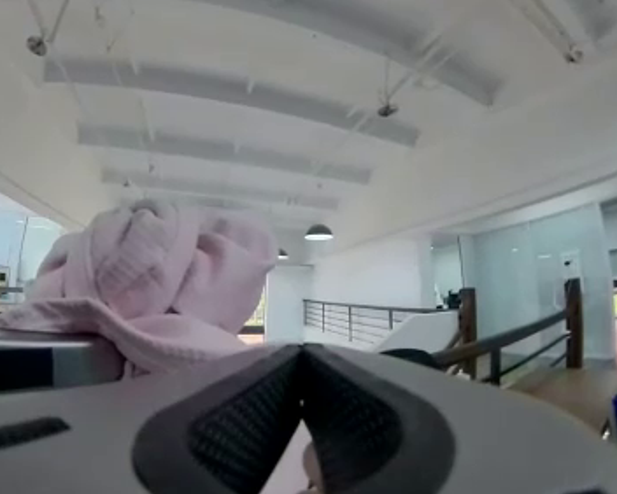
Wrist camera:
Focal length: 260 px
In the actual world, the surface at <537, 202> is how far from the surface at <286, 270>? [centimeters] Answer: 562.8
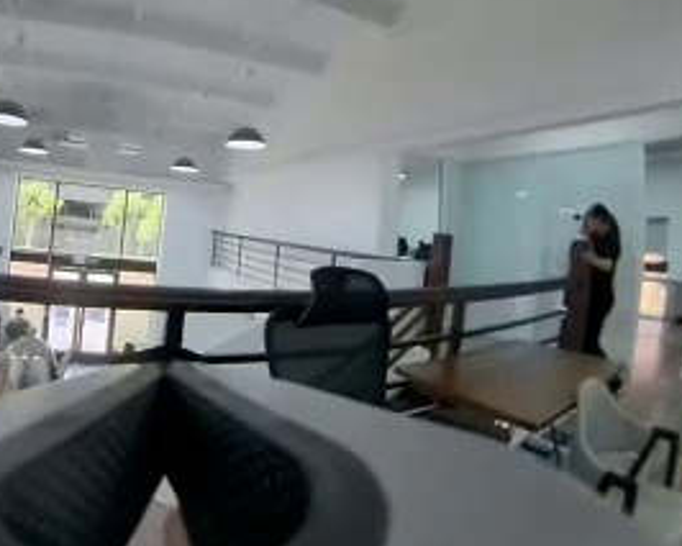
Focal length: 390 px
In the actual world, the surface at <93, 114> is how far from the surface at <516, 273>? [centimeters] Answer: 662.3
